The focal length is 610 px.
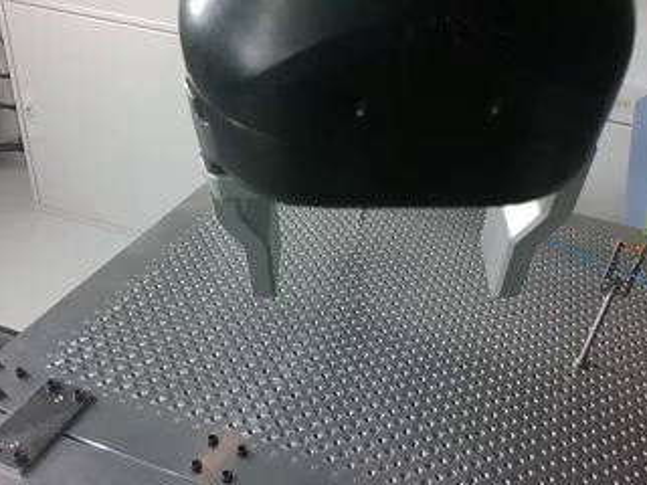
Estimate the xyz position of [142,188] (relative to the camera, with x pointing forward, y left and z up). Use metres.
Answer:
(1.922, 0.559, 0.165)

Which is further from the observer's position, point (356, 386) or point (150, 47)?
point (150, 47)

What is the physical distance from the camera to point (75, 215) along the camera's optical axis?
81.71 inches

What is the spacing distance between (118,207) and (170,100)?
450mm

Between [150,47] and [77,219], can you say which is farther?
[77,219]

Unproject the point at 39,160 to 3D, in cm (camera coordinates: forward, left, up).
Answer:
(200.6, 90.9, 26.1)

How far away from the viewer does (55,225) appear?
80.69 inches

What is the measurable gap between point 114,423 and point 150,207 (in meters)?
1.435

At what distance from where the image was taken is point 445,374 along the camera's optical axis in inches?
26.70

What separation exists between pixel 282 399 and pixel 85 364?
0.206 metres

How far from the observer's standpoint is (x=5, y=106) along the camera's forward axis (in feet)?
7.194

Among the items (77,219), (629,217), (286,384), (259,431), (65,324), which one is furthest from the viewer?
(77,219)

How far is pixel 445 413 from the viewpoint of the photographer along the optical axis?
0.629 m

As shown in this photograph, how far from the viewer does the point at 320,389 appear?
0.640 meters

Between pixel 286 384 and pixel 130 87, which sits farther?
pixel 130 87

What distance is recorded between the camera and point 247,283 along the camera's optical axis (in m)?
0.780

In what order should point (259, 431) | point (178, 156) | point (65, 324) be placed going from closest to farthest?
point (259, 431), point (65, 324), point (178, 156)

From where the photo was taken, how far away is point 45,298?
5.724 ft

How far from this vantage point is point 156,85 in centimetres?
172.1

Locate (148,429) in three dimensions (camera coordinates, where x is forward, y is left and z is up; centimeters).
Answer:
(57.6, 16.4, -17.6)

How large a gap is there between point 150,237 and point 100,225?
1.312 meters

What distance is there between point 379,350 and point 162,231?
360 mm
